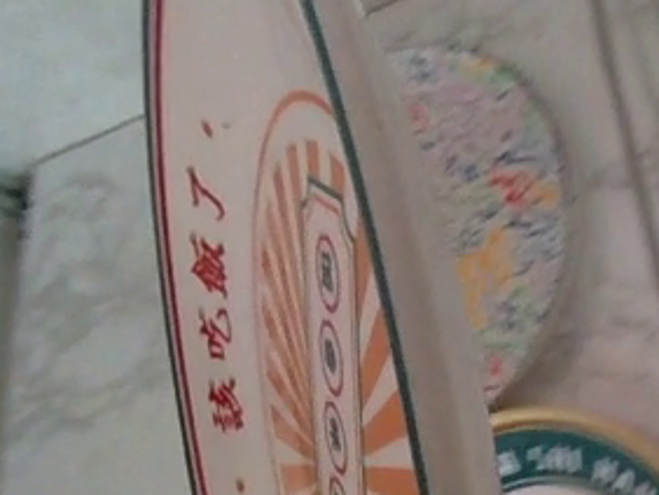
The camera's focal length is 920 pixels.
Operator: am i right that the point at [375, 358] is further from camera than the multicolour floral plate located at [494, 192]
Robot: No
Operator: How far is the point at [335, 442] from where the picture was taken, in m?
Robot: Approx. 0.162 metres
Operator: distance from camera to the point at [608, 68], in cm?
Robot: Approx. 49.3 centimetres
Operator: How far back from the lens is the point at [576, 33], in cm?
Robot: Approx. 51.6 centimetres
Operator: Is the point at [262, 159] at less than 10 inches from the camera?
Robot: Yes
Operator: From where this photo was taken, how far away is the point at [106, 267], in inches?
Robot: Approx. 30.4 inches
